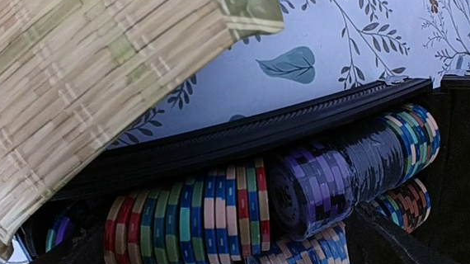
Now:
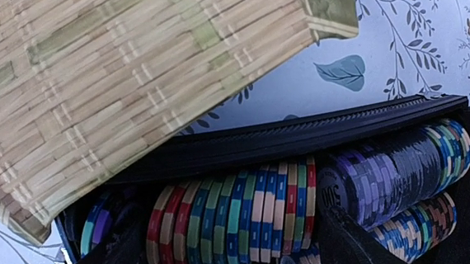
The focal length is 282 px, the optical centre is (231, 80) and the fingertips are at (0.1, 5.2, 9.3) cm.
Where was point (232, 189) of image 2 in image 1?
[180, 197]
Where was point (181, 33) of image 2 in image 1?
[99, 50]
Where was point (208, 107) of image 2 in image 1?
[131, 121]
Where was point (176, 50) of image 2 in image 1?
[96, 67]
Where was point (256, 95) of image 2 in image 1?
[196, 99]
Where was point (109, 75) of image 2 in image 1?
[39, 98]
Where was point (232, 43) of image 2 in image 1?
[148, 54]
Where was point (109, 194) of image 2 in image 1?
[72, 204]
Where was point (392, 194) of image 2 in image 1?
[345, 192]
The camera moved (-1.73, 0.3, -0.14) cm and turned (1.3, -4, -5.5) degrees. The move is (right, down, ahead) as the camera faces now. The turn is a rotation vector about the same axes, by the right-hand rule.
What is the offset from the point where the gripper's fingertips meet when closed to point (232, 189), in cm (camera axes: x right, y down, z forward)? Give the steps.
In image 1: (180, 197)
Lens distortion: too large to triangulate
Estimated depth ≈ 8.8 cm
Right of the camera ≈ 0.0 cm
Down from the camera ≈ 3.6 cm
From the fingertips = (right, down, depth) − fingertips = (0.0, 3.6, 8.8) − (0.1, 5.2, 9.3) = (-0.1, -1.6, -0.5) cm
If I closed now, would that point be between the fingertips? maybe
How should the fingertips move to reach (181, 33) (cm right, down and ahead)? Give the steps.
In image 1: (99, 50)
Lens distortion: too large to triangulate
Estimated depth ≈ 7.7 cm
Right of the camera = (x − centre x) × depth / focal length = (181 − 231) × 7.7 / 282 = -1.4 cm
Down from the camera = (y − centre y) × depth / focal length = (33 − 80) × 7.7 / 282 = -1.3 cm
From the fingertips = (right, down, depth) − fingertips = (-1.4, -1.3, 7.7) − (0.1, 5.2, 9.3) = (-1.5, -6.5, -1.6) cm
If I closed now, would that point be between the fingertips? no
